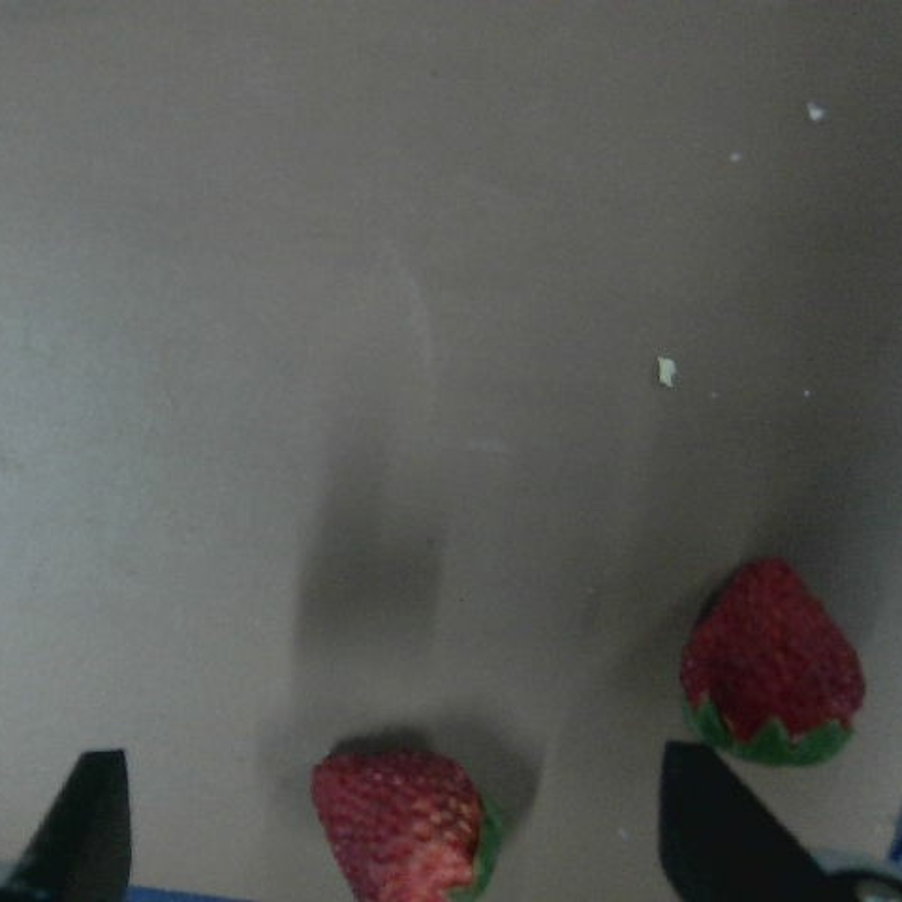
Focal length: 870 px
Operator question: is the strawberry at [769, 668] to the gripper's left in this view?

No.

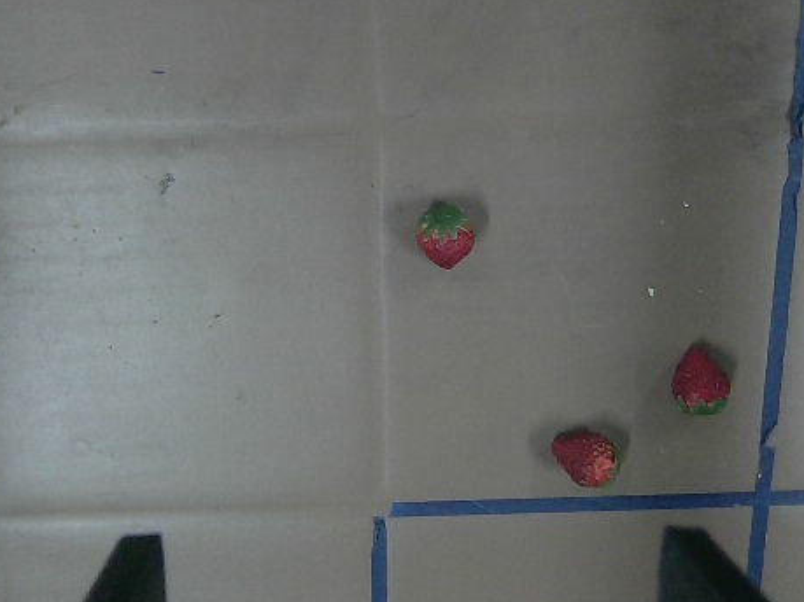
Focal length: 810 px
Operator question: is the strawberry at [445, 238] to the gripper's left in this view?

No.

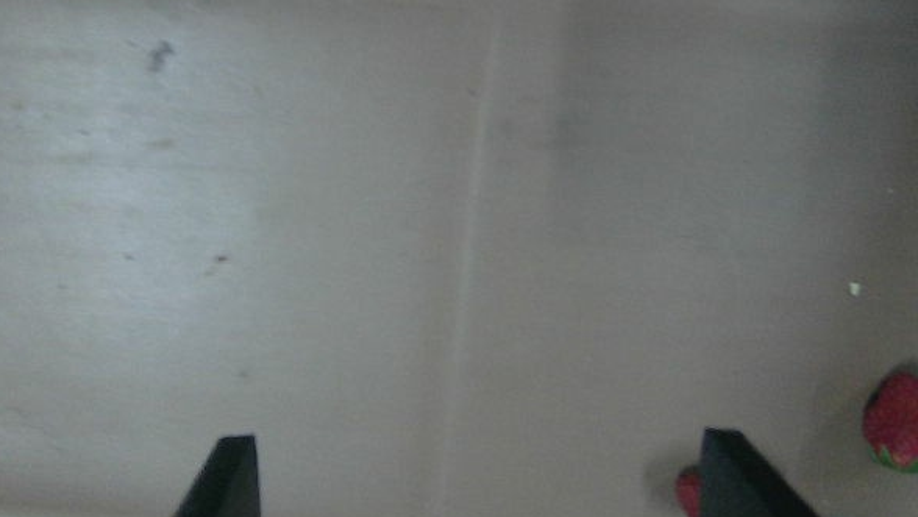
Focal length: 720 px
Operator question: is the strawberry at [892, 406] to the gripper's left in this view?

No.

